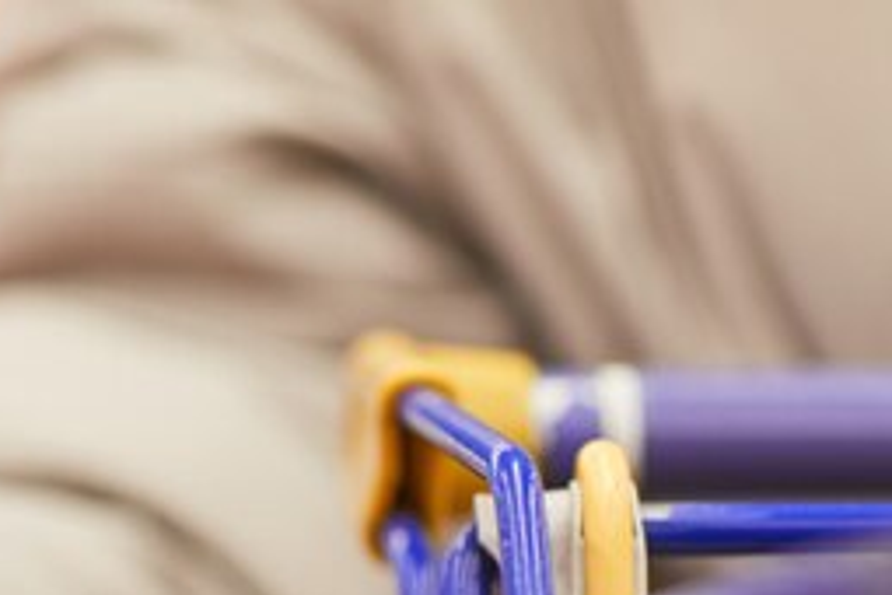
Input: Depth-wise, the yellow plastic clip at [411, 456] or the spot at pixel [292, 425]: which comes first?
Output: yellow plastic clip at [411, 456]
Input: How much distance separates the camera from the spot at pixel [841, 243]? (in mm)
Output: 921
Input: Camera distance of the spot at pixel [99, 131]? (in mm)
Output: 1020
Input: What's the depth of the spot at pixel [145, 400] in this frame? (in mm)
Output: 969
